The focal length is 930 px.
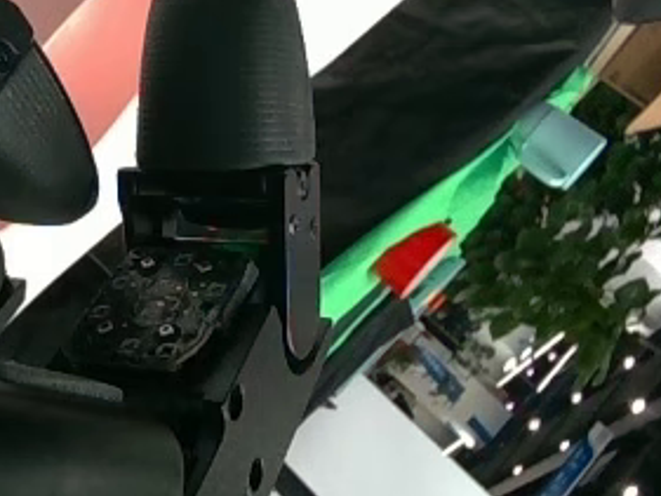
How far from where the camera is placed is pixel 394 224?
0.993 metres

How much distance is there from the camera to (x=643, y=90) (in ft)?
7.342

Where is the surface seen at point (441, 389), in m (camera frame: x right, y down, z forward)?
(0.610, 0.796, 5.452)

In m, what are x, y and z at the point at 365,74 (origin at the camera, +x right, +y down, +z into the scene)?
(0.036, -0.190, 1.015)

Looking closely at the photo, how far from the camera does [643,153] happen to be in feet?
13.885

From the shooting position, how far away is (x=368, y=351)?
1466 mm

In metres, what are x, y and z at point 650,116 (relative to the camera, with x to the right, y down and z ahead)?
(0.733, -0.309, 2.244)

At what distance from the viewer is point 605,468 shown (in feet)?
19.940

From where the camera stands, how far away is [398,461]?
216.8cm

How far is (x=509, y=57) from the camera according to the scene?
1.093 metres

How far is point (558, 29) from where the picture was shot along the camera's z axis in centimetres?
113.1

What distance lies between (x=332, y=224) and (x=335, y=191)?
0.035 metres

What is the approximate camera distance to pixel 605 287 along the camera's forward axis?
4409 mm
